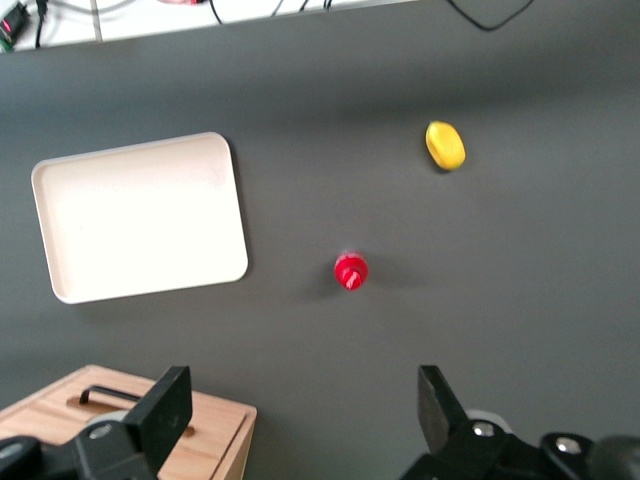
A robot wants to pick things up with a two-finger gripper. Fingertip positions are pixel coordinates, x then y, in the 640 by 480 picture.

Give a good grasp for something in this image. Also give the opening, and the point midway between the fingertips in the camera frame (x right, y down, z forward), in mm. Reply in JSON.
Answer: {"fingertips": [[420, 159], [465, 134]], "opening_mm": 89, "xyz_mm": [205, -162, 665]}

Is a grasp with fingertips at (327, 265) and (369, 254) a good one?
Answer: No

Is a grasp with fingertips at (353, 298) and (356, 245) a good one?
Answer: Yes

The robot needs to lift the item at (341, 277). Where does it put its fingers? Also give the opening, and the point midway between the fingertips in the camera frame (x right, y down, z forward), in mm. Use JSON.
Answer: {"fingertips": [[330, 276], [372, 265]], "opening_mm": 73, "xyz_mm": [45, 52, 653]}

